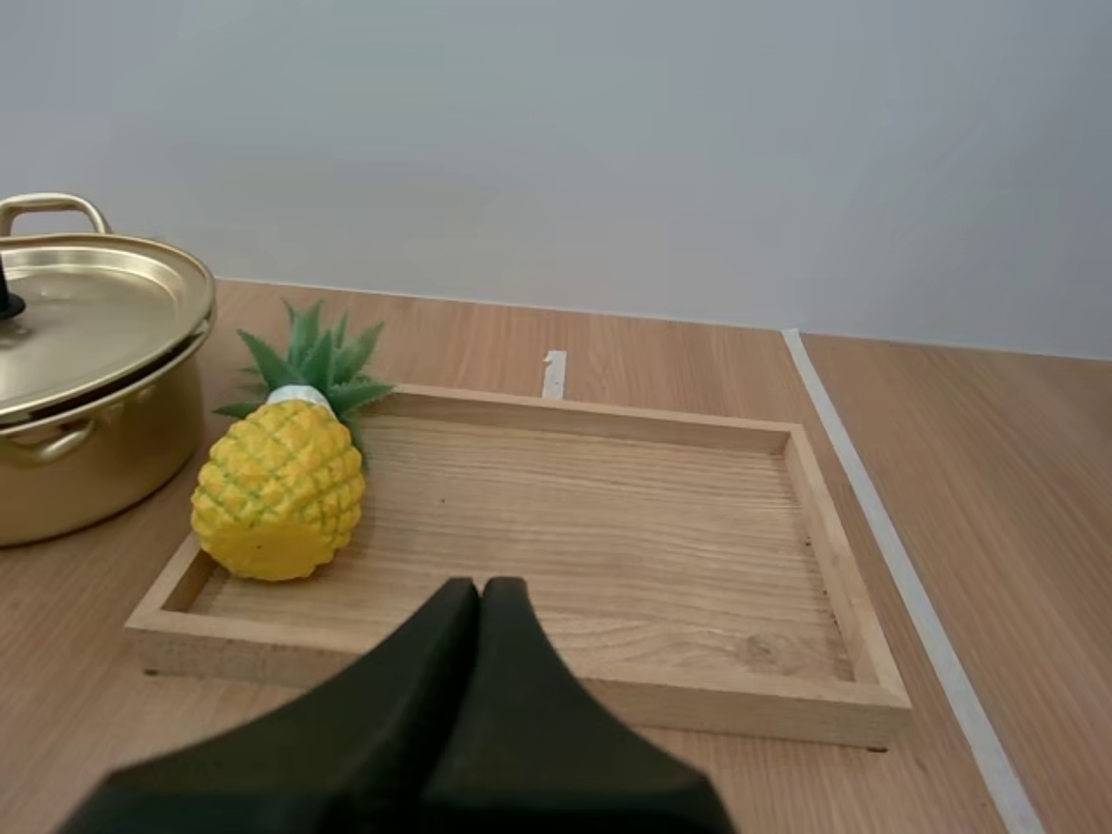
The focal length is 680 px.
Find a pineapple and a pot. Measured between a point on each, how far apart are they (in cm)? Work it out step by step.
Pineapple: pixel (280, 482), depth ≈ 22.7 cm
Pot: pixel (106, 313), depth ≈ 28.8 cm
Gap in the image plane ≈ 12.2 cm
Depth gap = 28.8 - 22.7 = 6.1 cm
Straight-line distance = √(gap in the image plane² + depth gap²) = √(12.2² + 6.1²) = 13.6 cm
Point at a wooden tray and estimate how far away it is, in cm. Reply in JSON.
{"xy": [678, 542], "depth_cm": 29.3}
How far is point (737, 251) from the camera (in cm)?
45.3
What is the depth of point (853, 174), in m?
0.42
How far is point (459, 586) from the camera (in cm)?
11.0
